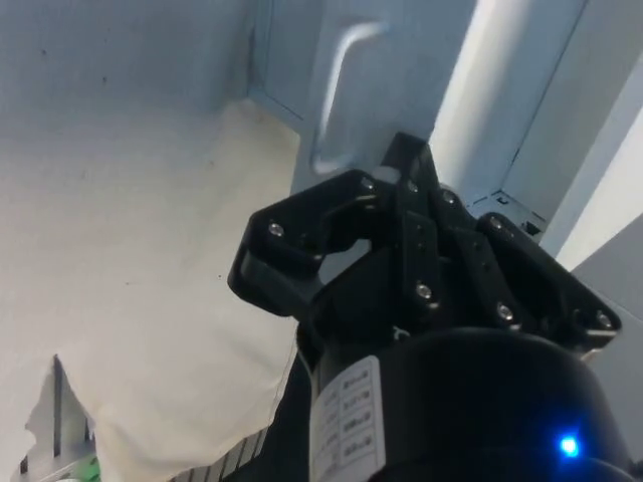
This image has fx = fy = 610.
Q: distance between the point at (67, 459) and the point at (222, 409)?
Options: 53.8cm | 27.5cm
27.5cm
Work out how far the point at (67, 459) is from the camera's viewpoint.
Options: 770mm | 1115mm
770mm
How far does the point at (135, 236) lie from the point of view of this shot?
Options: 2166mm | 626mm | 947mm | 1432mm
626mm
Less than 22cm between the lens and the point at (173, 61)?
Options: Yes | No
No
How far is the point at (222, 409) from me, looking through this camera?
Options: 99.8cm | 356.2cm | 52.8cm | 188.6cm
99.8cm
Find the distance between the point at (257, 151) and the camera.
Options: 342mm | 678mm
678mm
